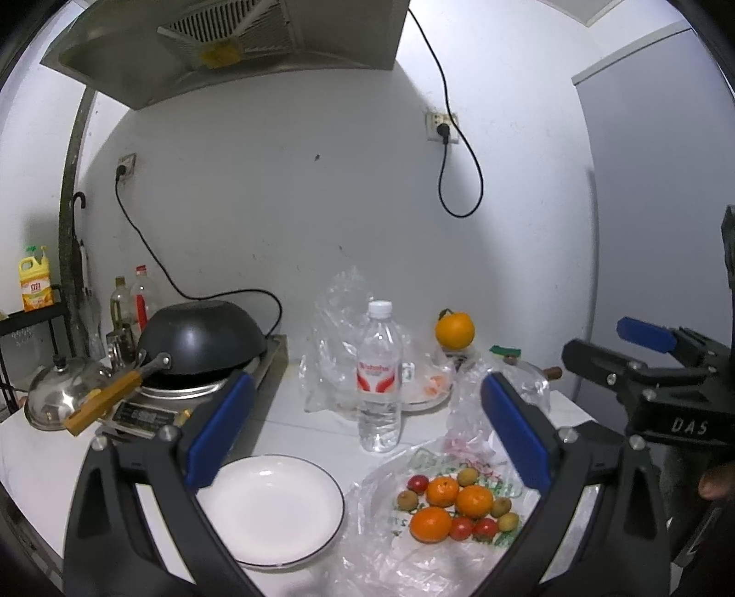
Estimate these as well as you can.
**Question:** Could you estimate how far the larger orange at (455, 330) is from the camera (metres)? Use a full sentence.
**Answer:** The depth of the larger orange at (455, 330) is 0.616 m.

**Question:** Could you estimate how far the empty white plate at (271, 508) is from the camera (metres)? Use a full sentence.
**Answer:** The depth of the empty white plate at (271, 508) is 0.252 m.

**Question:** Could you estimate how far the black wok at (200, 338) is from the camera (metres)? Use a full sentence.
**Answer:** The depth of the black wok at (200, 338) is 0.442 m.

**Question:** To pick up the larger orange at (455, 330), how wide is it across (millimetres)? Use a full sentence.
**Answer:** The span of the larger orange at (455, 330) from edge to edge is 97 mm.

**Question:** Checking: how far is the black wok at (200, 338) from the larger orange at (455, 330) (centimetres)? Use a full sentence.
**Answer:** The 3D distance between the black wok at (200, 338) and the larger orange at (455, 330) comes to 53.2 cm.

